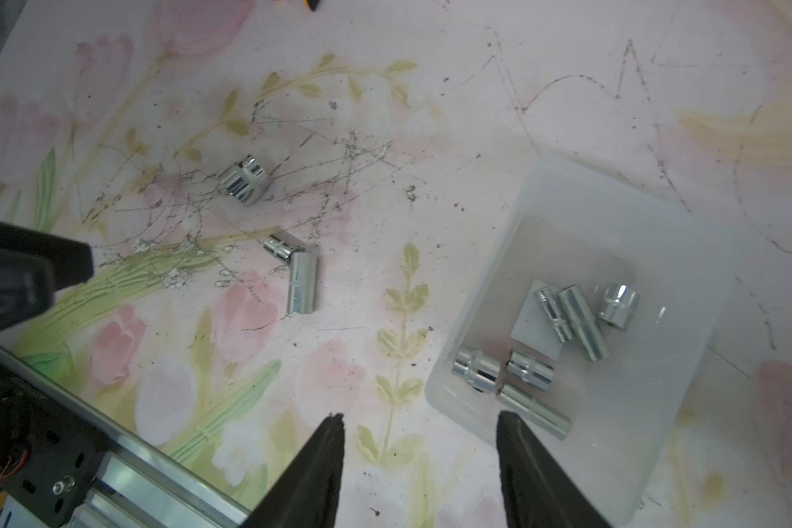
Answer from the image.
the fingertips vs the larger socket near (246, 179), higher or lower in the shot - lower
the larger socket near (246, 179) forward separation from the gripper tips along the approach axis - 7.2 in
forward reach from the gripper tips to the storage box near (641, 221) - 5.9 in
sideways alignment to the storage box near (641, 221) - right by 6.5 in
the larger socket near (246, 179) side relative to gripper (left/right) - left
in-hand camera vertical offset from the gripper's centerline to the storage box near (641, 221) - up by 0.5 in
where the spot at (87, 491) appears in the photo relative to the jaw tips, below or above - below
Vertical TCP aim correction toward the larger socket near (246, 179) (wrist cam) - up
